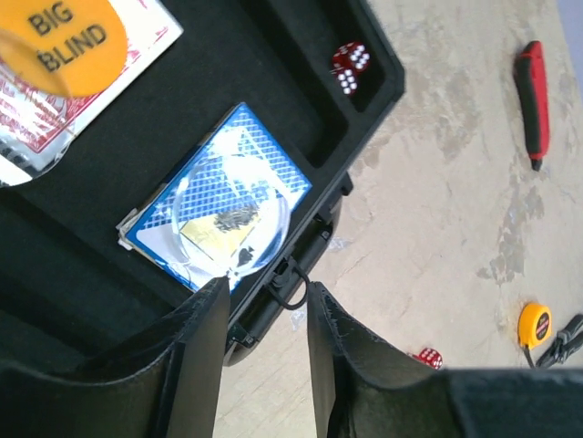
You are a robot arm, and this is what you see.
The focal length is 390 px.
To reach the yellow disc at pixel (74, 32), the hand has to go left.
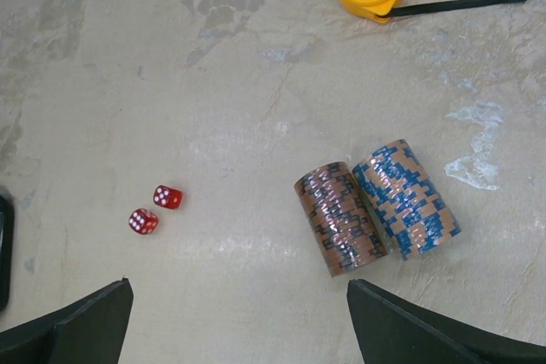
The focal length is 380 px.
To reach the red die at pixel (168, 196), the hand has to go left.
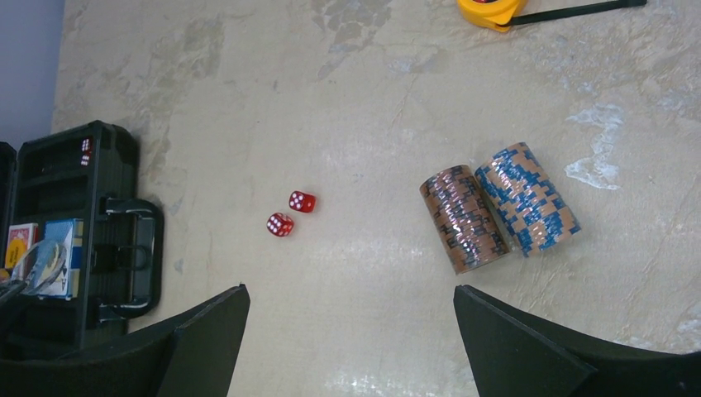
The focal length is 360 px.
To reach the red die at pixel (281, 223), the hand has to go left.
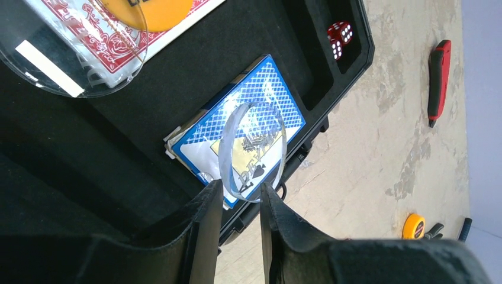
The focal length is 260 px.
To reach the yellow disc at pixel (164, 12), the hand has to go left.
